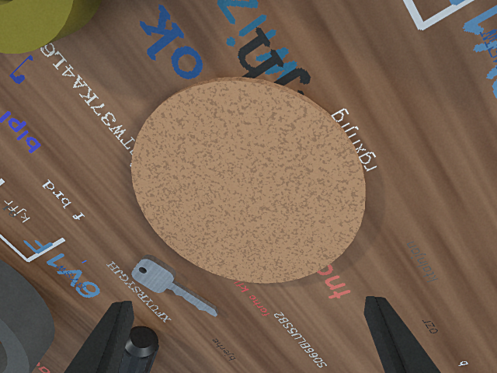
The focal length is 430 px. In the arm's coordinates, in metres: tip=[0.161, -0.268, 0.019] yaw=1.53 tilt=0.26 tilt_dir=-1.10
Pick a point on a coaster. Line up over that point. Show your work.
Coaster: at (248, 179)
Spot straight below the gripper: (279, 195)
Gap right in the picture ≈ -0.012 m
Gap up in the picture ≈ 0.006 m
Picture right, in the arm's axes = (cos(yaw), sin(yaw)) = (cos(1.53), sin(1.53)) = (0.041, 0.999)
Picture up, in the arm's axes = (-sin(yaw), cos(yaw)) = (-0.999, 0.041)
Move = gap right × picture right + gap up × picture up = -0.012 × (0.041, 0.999) + 0.006 × (-0.999, 0.041) = (-0.006, -0.012) m
Target = tip + move = (0.161, -0.268) + (-0.006, -0.012) = (0.155, -0.280) m
Length of the move = √((-0.006)² + (-0.012)²) = 0.013 m
Lined up to begin with (within 0.02 m)? 0.013 < 0.02, so yes
